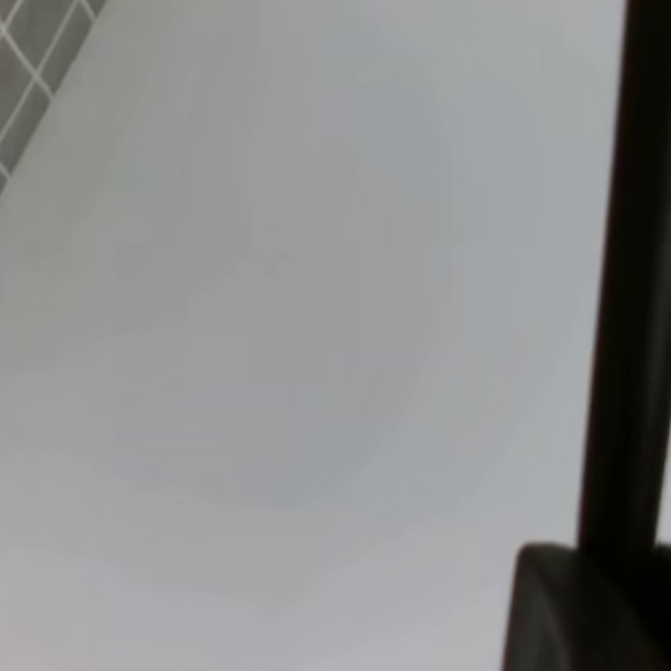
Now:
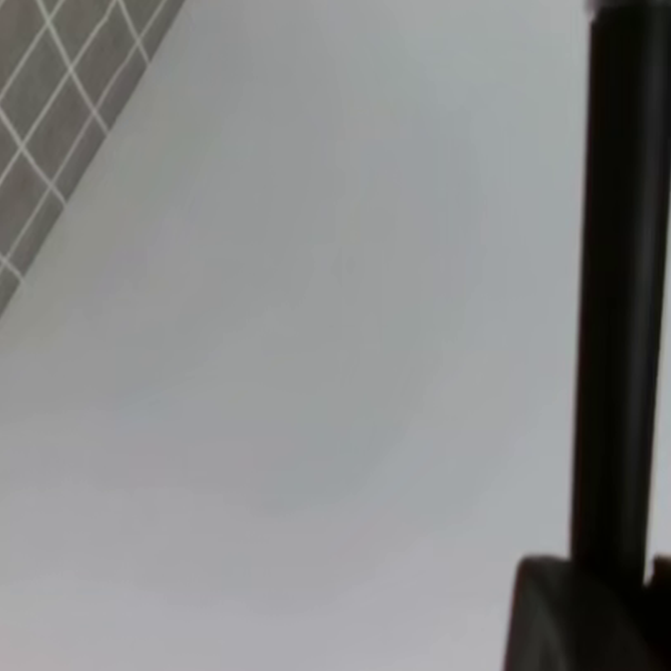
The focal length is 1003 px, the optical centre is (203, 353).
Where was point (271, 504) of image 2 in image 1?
[279, 299]
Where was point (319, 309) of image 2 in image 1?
[334, 93]
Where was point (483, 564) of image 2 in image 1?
[498, 357]
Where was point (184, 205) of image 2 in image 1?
out of view
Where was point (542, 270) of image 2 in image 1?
[577, 47]
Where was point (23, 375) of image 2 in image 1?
[17, 169]
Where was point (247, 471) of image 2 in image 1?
[253, 266]
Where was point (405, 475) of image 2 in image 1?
[420, 267]
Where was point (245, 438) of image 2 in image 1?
[252, 231]
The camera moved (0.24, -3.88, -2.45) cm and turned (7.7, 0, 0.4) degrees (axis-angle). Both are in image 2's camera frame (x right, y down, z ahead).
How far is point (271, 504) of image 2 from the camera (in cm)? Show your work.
Same point in image 1: (279, 299)
Lens distortion: small
With the camera's turn undone = (279, 299) rotated by (-7.7, 0, -0.4) degrees = (279, 433)
Shift in y = 433 - 504 = -71 px
Pixels from centre = 433 - 353 = 80 px
Depth = (focal length * move down - pixels from centre * move ahead) / shift = (1003 * (-3.88) - 80 * (-2.45)) / (-71) = (-3891.64 - (-196)) / (-71) = -3695.64 / (-71) = 52.1 cm
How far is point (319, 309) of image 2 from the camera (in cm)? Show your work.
Same point in image 1: (334, 93)
Lens distortion: small
With the camera's turn undone = (334, 93) rotated by (-7.7, 0, -0.4) degrees = (329, 232)
Shift in y = 232 - 309 = -77 px
Pixels from centre = 232 - 353 = -121 px
Depth = (focal length * move down - pixels from centre * move ahead) / shift = (1003 * (-3.88) - (-121) * (-2.45)) / (-77) = (-3891.64 - 296.45) / (-77) = -4188.09 / (-77) = 54.4 cm
